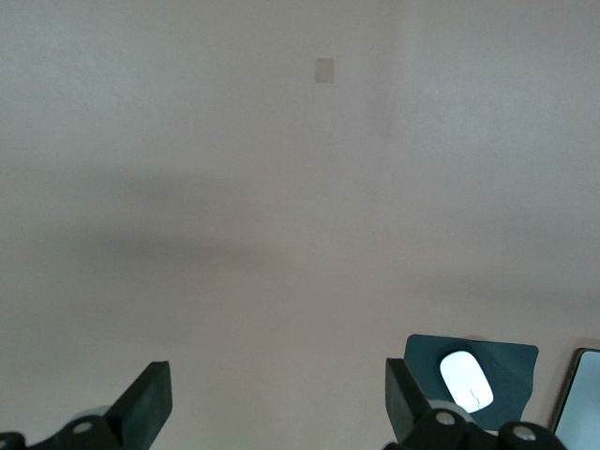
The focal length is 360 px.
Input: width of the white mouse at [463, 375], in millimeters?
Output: About 56 millimeters
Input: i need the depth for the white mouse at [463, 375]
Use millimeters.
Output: About 541 millimeters
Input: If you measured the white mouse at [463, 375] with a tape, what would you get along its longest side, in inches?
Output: About 3.9 inches
